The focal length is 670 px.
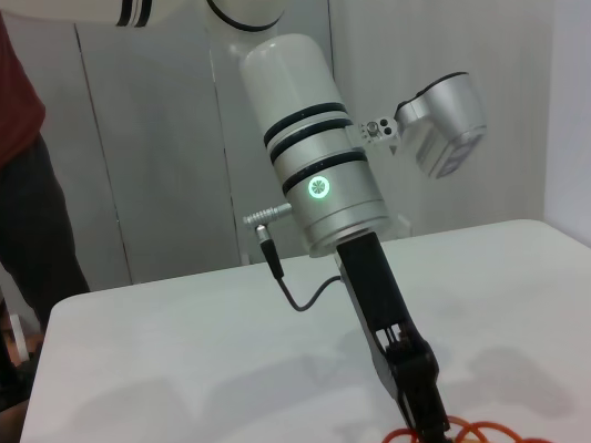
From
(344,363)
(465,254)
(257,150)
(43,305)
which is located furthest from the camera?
(257,150)

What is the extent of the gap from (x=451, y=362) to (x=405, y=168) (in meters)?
0.980

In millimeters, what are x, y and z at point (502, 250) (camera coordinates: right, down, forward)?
(242, 34, 792)

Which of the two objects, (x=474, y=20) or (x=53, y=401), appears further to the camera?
(x=474, y=20)

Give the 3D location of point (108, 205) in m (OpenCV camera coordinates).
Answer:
(-0.541, -0.046, 1.931)

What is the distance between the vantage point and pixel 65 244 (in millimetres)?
1365

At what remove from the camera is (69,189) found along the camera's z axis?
6.222 ft

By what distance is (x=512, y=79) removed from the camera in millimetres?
1057

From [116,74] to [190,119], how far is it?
225 mm

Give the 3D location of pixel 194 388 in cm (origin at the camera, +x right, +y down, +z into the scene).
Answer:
(-8.6, 14.2, 57.0)

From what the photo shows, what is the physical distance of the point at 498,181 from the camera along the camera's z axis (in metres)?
1.145

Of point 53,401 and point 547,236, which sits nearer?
point 53,401

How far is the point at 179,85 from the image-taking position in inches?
72.62

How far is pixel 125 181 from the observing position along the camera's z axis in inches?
75.35

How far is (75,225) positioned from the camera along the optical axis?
193.8cm

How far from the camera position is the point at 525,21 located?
100.9 cm

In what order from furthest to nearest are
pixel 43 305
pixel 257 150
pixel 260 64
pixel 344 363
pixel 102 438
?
1. pixel 257 150
2. pixel 43 305
3. pixel 344 363
4. pixel 102 438
5. pixel 260 64

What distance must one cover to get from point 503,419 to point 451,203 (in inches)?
33.61

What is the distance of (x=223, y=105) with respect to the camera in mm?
1884

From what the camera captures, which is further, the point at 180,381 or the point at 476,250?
the point at 476,250

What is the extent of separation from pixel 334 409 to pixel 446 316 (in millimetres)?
179

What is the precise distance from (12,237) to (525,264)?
952 mm

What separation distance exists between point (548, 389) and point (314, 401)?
0.610 feet
